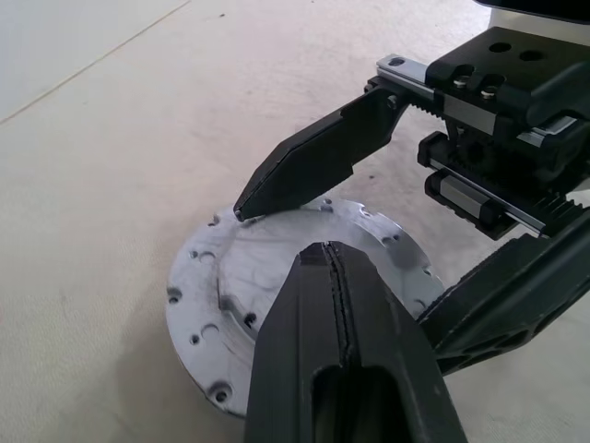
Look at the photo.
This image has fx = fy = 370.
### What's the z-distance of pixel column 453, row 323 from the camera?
~7.3 cm

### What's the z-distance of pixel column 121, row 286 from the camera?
~12.9 cm

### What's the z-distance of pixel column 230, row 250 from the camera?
~12.5 cm

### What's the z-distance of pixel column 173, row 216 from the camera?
~15.0 cm

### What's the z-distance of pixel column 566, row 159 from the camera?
~9.1 cm

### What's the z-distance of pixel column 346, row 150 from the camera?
~13.0 cm

